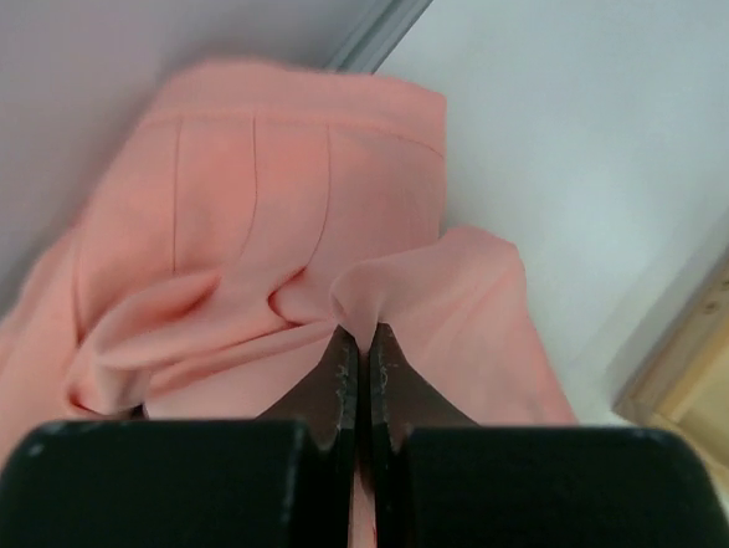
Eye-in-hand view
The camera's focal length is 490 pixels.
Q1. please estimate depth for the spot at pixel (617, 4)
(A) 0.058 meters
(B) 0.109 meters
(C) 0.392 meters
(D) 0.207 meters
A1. (C)

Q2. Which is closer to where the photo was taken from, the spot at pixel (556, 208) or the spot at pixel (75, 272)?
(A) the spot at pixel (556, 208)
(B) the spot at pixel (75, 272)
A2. (B)

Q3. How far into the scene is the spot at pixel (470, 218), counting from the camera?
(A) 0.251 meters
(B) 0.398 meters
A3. (B)

